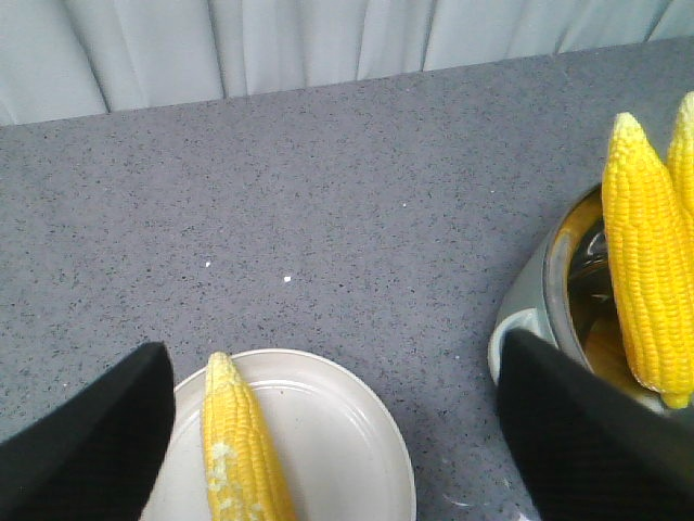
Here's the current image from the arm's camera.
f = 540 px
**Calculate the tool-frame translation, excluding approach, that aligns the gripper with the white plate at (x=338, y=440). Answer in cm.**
0.9 centimetres to the right, 20.7 centimetres down

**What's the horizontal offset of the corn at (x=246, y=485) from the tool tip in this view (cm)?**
5.0 centimetres to the left

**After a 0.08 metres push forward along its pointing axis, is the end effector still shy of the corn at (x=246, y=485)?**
Yes

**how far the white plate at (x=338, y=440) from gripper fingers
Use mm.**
Around 293 millimetres

